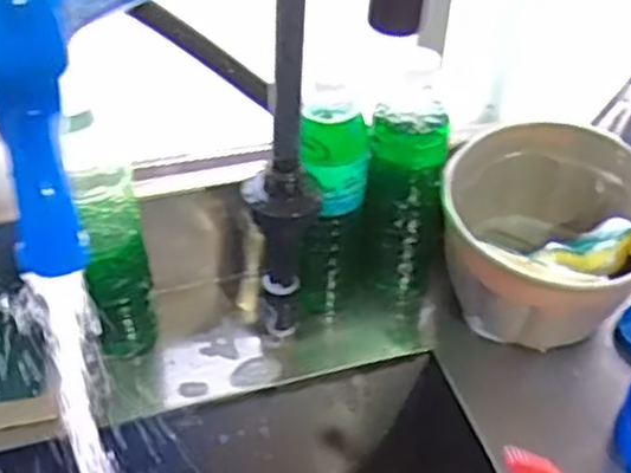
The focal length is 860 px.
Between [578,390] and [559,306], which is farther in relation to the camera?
[578,390]

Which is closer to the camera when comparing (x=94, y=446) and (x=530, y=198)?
(x=94, y=446)

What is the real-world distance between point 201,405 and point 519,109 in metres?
0.410

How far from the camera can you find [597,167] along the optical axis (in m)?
0.696

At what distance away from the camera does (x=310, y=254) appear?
64.5 cm

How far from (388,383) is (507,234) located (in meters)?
0.178

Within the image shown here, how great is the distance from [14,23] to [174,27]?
0.455 meters

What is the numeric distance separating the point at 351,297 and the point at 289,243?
12.1 centimetres

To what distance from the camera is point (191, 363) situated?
65.0cm

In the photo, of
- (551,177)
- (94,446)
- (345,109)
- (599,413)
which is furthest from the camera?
(551,177)

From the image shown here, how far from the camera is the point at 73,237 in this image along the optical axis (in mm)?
267

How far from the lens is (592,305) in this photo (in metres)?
0.597

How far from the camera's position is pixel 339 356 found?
72.5 cm

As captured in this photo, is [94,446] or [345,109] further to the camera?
[345,109]

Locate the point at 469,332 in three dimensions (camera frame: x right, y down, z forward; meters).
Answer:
(0.128, 0.080, 0.711)

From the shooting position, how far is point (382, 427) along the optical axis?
27.98 inches

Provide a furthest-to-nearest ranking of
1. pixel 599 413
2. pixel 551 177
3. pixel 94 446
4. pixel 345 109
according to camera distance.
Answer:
1. pixel 551 177
2. pixel 599 413
3. pixel 345 109
4. pixel 94 446

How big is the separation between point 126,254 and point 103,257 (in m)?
0.015

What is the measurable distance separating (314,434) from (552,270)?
9.10 inches

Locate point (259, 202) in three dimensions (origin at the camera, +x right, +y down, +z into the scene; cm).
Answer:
(-3.7, -2.2, 56.6)

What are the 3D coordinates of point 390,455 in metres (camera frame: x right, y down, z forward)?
(0.078, 0.229, 0.893)

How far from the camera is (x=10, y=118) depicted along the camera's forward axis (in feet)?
0.846

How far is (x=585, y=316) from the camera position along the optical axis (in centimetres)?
60.6
